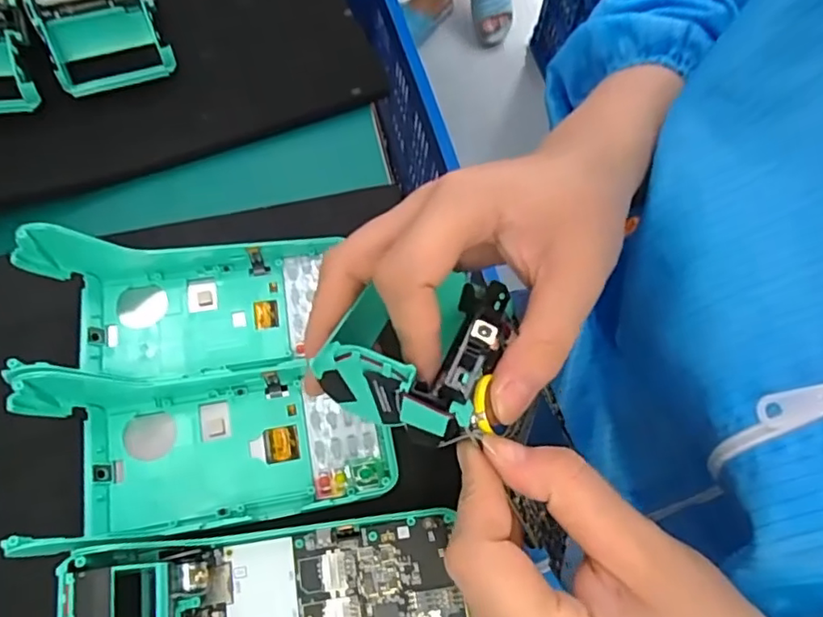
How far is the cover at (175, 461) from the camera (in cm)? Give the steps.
Edges: (12, 413), (354, 416)
Real size ≈ 16.4 cm
Size in pixels = sqrt((354 - 12)^2 + (416 - 413)^2) = 342 px
Focal length ≈ 590 px
Depth = focal length * real size / size in pixels = 590 * 16.4 / 342 = 28.3 cm
